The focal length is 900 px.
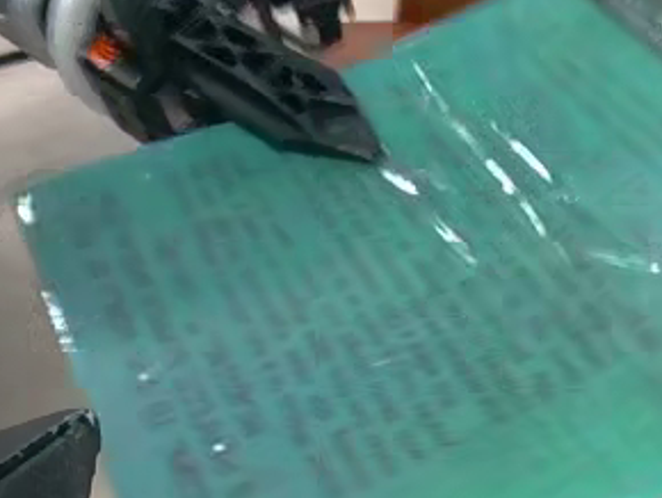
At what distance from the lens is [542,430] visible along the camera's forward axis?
0.198 metres

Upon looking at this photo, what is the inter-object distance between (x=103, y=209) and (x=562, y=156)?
130mm

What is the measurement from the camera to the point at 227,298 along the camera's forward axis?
0.231 meters

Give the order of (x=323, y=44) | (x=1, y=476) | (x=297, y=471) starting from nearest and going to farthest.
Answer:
(x=1, y=476) → (x=297, y=471) → (x=323, y=44)

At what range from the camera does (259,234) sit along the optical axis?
0.246 metres

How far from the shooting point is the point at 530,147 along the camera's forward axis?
0.861 feet

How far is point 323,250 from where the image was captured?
0.789 ft

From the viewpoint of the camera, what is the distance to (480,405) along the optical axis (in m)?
0.203

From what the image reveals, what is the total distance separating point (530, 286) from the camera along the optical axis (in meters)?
0.227

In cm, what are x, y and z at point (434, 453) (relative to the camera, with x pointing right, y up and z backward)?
(2.3, -4.5, -19.6)

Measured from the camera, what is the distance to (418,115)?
0.900 feet

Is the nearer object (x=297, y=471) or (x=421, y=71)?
(x=297, y=471)

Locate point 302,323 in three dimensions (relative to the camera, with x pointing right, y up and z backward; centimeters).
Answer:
(-0.7, -1.9, -22.4)

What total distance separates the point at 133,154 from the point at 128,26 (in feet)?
0.129

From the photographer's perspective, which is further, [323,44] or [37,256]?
[323,44]

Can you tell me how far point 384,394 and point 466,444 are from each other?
0.023m

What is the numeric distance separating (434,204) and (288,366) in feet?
0.214

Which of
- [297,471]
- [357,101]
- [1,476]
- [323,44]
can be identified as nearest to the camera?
[1,476]

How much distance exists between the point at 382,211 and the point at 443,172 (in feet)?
0.074

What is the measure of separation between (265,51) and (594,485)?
160 millimetres

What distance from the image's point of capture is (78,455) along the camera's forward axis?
0.094 metres

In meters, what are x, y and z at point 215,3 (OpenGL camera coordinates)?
(-0.036, 0.076, -0.291)

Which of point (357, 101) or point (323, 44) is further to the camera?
point (323, 44)
